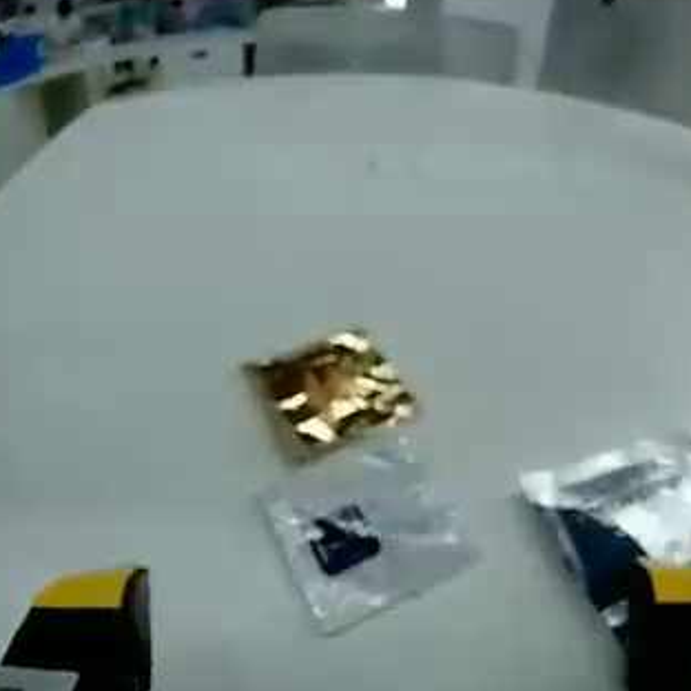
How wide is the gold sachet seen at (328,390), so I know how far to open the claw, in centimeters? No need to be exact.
Approximately 6 cm
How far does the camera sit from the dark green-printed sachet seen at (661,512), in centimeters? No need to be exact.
Approximately 17 cm
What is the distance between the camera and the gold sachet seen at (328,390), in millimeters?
Approximately 210 mm
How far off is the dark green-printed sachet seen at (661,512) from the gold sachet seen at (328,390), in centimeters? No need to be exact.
Approximately 16 cm
